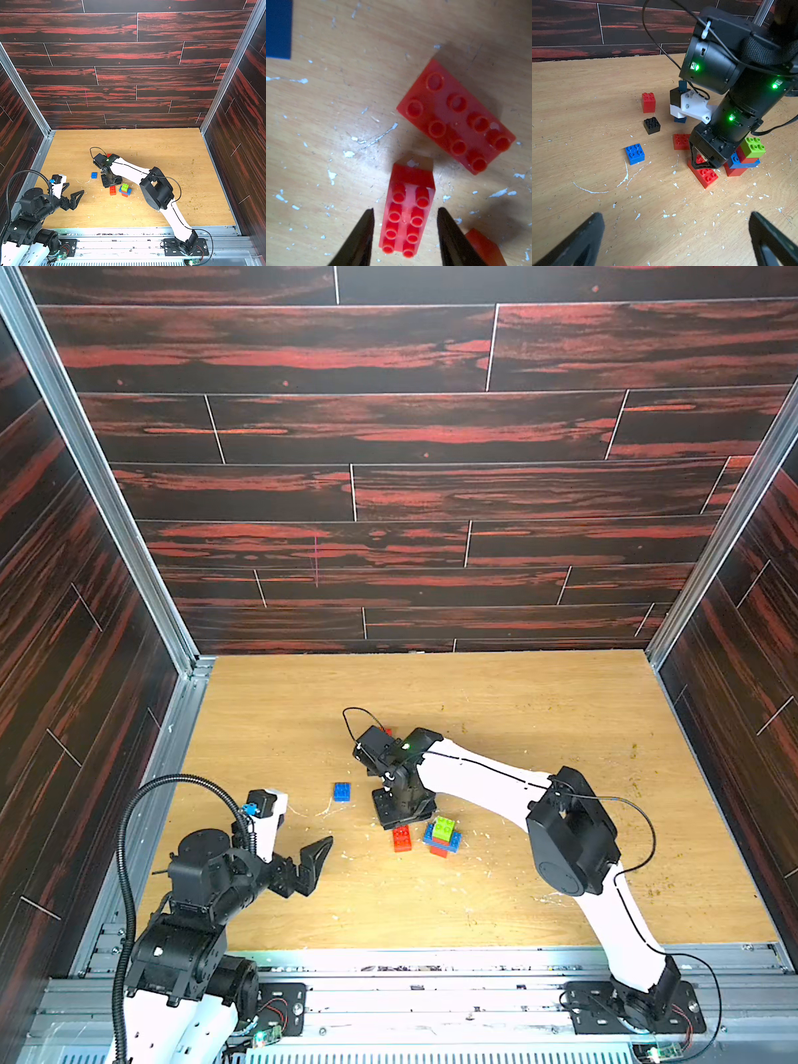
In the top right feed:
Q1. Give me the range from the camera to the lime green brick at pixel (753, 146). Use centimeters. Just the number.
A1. 27.4

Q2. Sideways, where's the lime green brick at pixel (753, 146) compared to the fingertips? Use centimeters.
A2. right by 15.0

